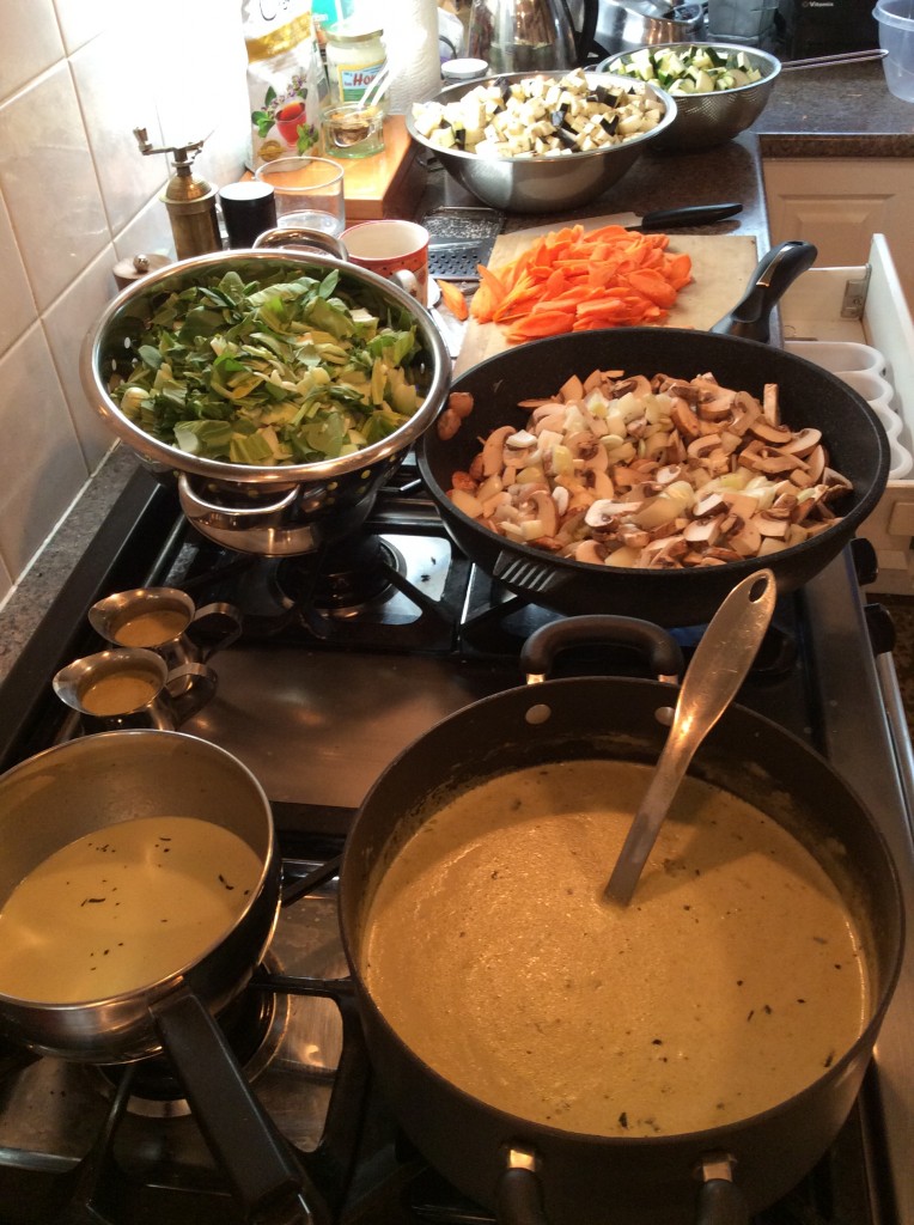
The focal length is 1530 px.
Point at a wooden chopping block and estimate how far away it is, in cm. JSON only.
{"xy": [690, 305], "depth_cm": 128.9}
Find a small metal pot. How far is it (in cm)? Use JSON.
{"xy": [256, 488], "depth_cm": 91.1}
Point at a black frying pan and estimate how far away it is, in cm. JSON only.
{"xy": [675, 360], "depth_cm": 109.5}
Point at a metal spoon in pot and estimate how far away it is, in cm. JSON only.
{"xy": [696, 714], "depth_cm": 78.2}
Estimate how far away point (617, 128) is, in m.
1.423
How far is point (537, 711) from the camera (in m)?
0.832
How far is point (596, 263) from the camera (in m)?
1.265
